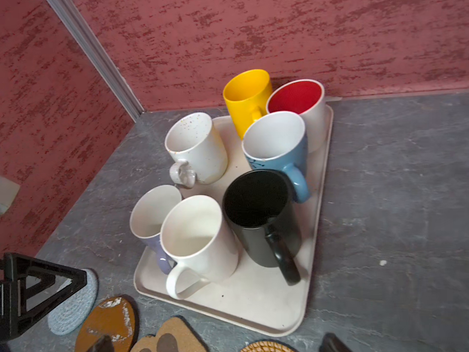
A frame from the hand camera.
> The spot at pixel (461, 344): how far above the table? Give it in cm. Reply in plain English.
Relative to the table, the height of the spot at pixel (461, 344) is 0.0 centimeters.
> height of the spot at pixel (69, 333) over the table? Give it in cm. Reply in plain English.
The spot at pixel (69, 333) is 0.0 centimeters above the table.
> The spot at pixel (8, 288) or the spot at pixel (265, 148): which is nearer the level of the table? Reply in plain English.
The one that's lower is the spot at pixel (265, 148).
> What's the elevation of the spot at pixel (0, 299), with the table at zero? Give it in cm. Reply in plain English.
Measured up from the table, the spot at pixel (0, 299) is at 20.0 centimeters.
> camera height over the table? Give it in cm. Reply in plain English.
The camera is 31.9 centimeters above the table.
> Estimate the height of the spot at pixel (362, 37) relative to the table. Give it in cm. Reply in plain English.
Relative to the table, the height of the spot at pixel (362, 37) is 8.3 centimeters.
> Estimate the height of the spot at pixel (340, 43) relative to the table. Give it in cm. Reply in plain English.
Relative to the table, the height of the spot at pixel (340, 43) is 8.1 centimeters.
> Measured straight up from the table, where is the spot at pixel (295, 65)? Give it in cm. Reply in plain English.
The spot at pixel (295, 65) is 5.6 centimeters above the table.
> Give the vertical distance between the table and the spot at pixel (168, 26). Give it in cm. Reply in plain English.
Relative to the table, the height of the spot at pixel (168, 26) is 17.4 centimeters.
